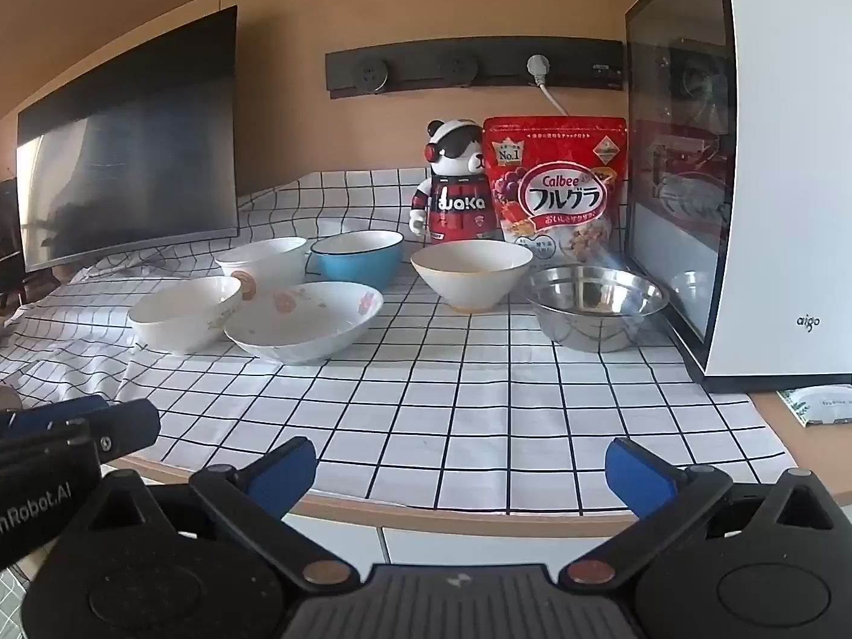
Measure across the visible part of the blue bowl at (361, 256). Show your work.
True size ≈ 12.4 cm
Edges: (313, 253), (400, 261)
Apparent size = √((400 - 313)² + (261 - 253)²) = 87 px
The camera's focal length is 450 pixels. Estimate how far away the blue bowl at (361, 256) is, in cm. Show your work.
Depth = focal length · true size / apparent size = 450 · 12.4 / 87 = 64.1 cm
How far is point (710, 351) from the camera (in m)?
0.353
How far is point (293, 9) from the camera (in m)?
0.619
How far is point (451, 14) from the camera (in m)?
0.605
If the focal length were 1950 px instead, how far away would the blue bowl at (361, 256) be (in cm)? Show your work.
Depth = focal length · true size / apparent size = 1950 · 12.4 / 87 = 277.9 cm
